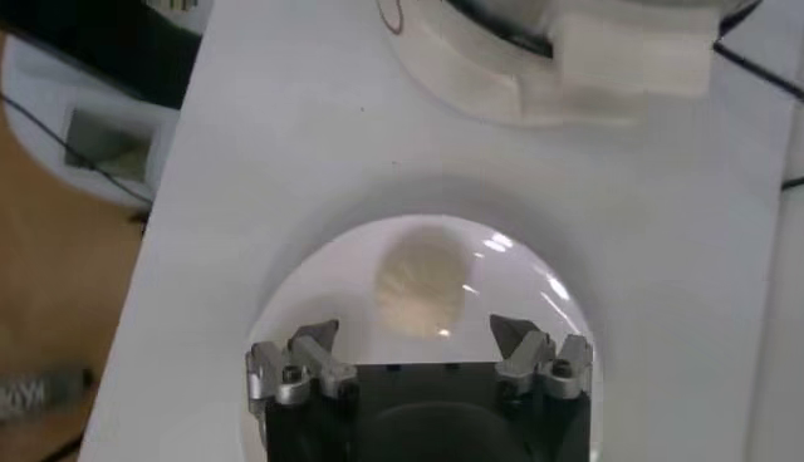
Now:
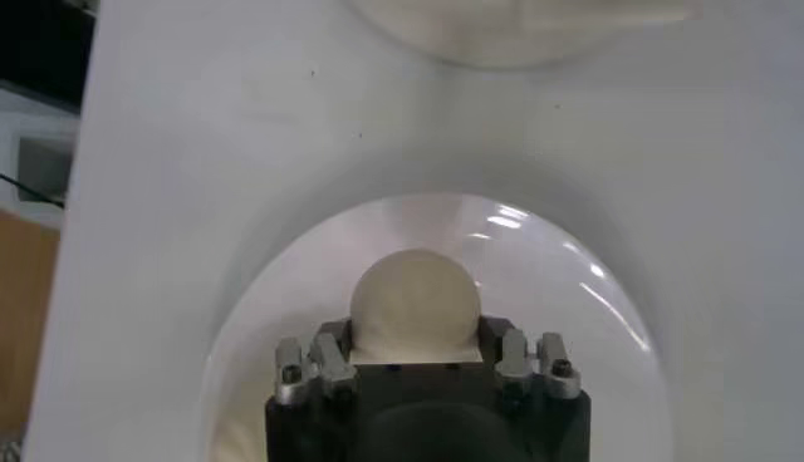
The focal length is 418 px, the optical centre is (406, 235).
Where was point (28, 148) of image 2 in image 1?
[80, 118]
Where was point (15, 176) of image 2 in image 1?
[65, 139]
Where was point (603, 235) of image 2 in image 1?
[571, 265]
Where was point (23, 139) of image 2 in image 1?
[77, 110]
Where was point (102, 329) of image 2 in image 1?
[173, 289]
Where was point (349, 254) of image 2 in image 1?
[373, 255]
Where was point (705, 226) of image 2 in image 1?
[652, 268]
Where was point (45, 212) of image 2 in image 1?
[86, 178]
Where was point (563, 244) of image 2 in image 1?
[537, 267]
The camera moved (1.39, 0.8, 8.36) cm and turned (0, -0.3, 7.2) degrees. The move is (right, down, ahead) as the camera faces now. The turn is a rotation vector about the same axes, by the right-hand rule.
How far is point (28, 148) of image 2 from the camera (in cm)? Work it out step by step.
In image 1: (80, 118)
Lens distortion: small
With the camera's turn undone = (80, 118) rotated by (0, 0.3, -7.2) degrees = (71, 160)
Parallax in x = 71 - 28 = 43 px
Pixels from centre = 71 - 406 = -335 px
Depth = (focal length * move right - pixels from centre * move ahead) / parallax = (418 * 1.39 - (-335) * 8.36) / 43 = (581.02 - (-2800.6)) / 43 = 3381.62 / 43 = 78.6 cm
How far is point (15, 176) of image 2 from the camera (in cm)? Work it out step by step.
In image 1: (65, 139)
Lens distortion: small
With the camera's turn undone = (65, 139) rotated by (0, 0.3, -7.2) degrees = (59, 183)
Parallax in x = 59 - 15 = 44 px
Pixels from centre = 59 - 406 = -347 px
Depth = (focal length * move right - pixels from centre * move ahead) / parallax = (418 * 1.39 - (-347) * 8.36) / 44 = (581.02 - (-2900.92)) / 44 = 3481.94 / 44 = 79.1 cm
